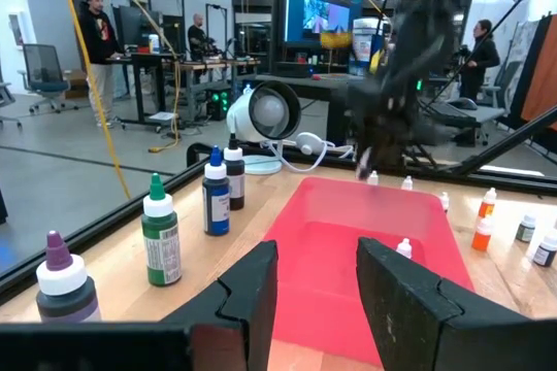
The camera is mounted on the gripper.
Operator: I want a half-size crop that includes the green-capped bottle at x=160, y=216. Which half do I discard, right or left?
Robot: Right.
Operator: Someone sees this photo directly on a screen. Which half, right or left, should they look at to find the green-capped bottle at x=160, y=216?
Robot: Left.
